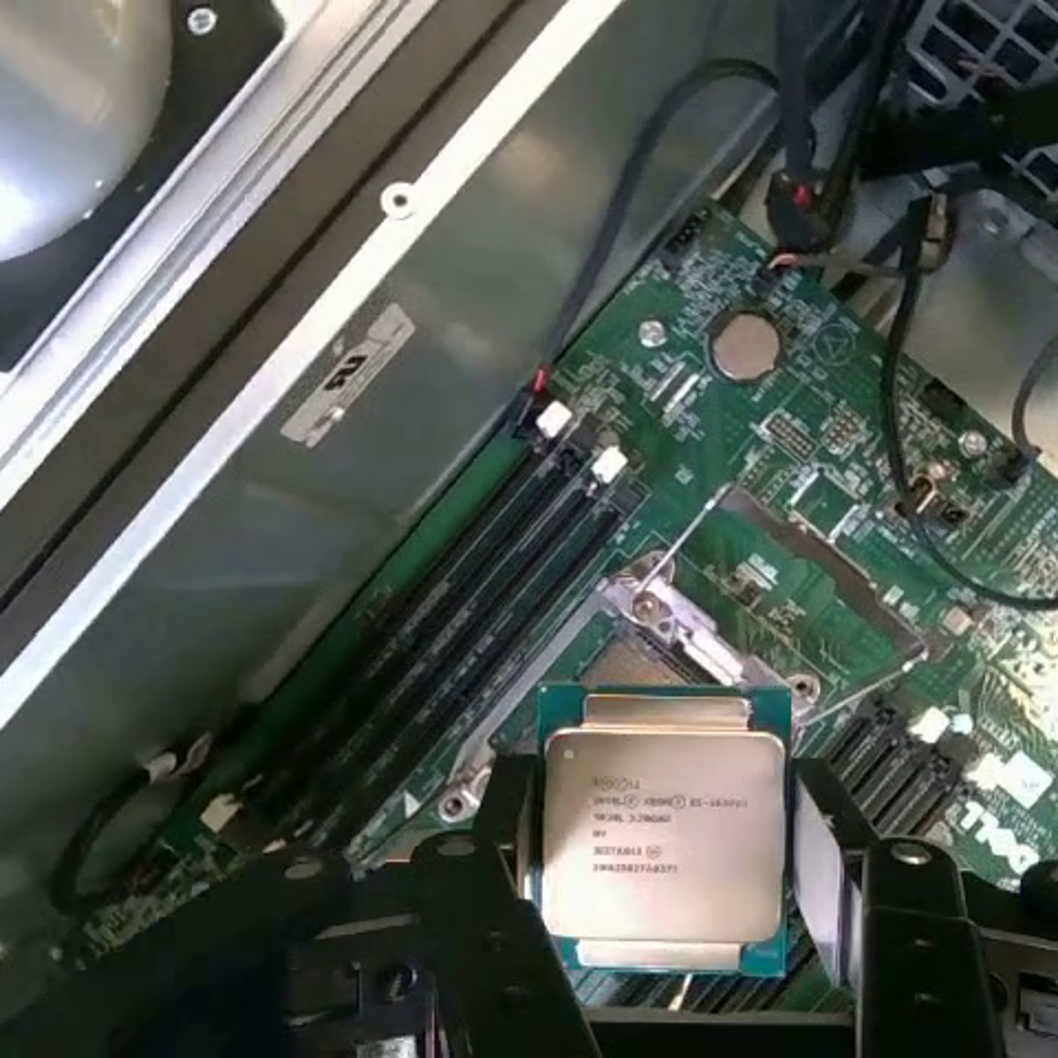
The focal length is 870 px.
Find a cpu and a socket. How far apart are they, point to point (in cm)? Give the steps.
Cpu: at (662, 821), depth: about 13.6 cm
Socket: at (633, 660), depth: about 25.6 cm
Offset in the image plane: about 0.9 cm
Depth offset = 25.6 - 13.6 = 12.0 cm
Total distance = sqrt(offset in the image plane^2 + depth offset^2) = sqrt(0.9^2 + 12.0^2) = 12.0 cm
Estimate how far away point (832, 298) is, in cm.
26.5
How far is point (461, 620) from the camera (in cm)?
26.3
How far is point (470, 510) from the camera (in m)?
0.265
